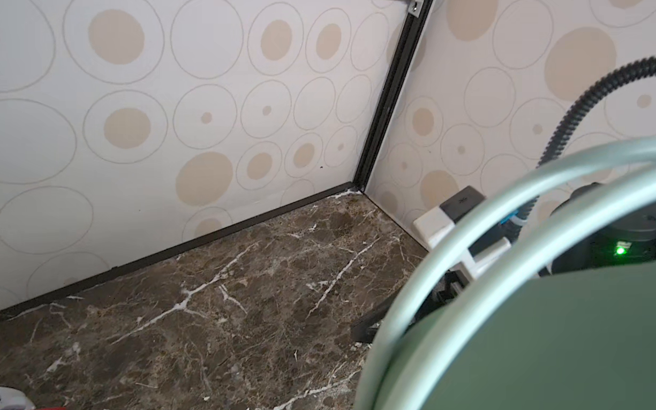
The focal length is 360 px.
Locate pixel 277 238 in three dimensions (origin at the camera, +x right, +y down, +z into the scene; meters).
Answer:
(-0.097, 0.066, 0.730)

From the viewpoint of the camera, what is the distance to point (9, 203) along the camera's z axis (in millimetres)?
482

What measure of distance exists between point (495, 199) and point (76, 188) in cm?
57.9

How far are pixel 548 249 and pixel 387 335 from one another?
4.2 centimetres

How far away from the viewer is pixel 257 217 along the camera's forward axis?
2.527ft

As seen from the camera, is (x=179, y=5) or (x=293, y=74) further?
(x=293, y=74)

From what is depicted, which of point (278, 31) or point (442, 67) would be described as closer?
point (278, 31)

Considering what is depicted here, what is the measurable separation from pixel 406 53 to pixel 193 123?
463mm

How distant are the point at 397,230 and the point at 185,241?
0.452 m

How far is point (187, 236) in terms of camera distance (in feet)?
2.306

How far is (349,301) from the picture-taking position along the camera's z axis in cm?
65.5

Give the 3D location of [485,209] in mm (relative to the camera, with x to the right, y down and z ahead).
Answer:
(39, 1, 84)

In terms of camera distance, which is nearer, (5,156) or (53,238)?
(5,156)

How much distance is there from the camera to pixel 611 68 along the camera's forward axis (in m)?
0.547

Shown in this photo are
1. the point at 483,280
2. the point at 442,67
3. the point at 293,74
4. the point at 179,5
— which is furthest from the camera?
the point at 442,67

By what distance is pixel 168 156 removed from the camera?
59.0cm

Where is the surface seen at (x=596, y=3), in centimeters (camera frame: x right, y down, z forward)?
(41.7, -28.9, 54.5)

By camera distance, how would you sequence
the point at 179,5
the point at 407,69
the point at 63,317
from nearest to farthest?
the point at 179,5
the point at 63,317
the point at 407,69

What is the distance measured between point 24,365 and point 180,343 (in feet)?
0.570

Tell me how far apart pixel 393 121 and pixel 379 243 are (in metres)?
0.286

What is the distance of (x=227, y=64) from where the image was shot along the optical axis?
1.868 ft

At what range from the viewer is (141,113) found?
52.7cm

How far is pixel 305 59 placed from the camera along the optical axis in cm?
65.6
